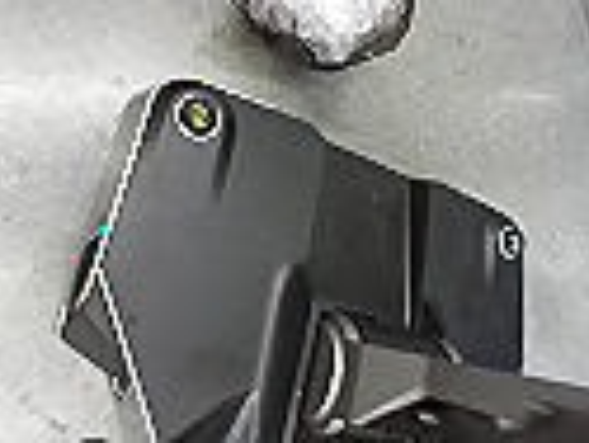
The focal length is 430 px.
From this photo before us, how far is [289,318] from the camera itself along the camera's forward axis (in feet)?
1.599

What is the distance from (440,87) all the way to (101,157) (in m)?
0.809

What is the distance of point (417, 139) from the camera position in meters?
1.033

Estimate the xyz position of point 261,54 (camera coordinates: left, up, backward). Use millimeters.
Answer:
(65, 336, -861)

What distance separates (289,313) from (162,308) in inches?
5.43

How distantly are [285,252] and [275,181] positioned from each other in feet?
0.289

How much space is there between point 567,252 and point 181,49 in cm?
120.5

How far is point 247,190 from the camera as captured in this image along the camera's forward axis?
1.664 feet

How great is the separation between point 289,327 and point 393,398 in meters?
0.151

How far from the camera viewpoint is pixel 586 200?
1.314 meters

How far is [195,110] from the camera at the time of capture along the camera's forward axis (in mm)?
484

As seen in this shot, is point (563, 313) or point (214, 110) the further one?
point (563, 313)

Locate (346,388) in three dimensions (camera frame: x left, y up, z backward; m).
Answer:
(-0.050, -0.162, -0.413)

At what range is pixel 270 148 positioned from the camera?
53.4 cm

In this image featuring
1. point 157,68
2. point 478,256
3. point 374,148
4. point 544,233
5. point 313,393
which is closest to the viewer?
point 313,393

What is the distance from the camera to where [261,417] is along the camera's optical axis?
1.490 feet

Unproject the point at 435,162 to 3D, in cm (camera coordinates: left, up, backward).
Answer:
(-35.3, 14.7, -105.2)

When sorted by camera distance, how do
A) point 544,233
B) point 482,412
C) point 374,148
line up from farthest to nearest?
point 544,233, point 374,148, point 482,412

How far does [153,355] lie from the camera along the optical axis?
16.82 inches

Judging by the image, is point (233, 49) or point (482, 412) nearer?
point (482, 412)

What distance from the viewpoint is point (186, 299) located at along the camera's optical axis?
1.485 ft

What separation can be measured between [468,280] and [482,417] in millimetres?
400

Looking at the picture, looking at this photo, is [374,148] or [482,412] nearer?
[482,412]
